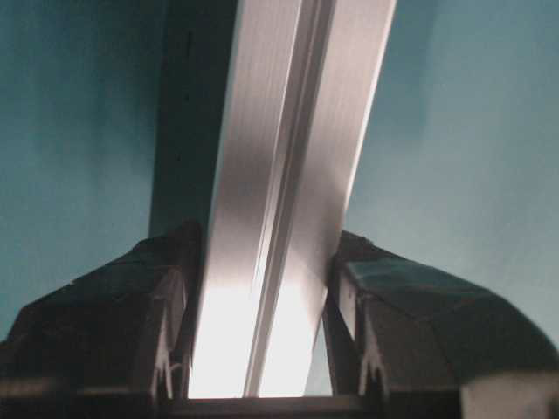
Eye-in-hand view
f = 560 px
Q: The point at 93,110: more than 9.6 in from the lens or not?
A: No.
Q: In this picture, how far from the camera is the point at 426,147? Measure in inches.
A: It's roughly 6.5 in from the lens.
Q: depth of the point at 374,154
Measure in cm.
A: The depth is 16.7 cm.
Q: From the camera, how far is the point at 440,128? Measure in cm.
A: Roughly 16.3 cm from the viewpoint.
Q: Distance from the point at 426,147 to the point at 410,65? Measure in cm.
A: Approximately 2.5 cm.
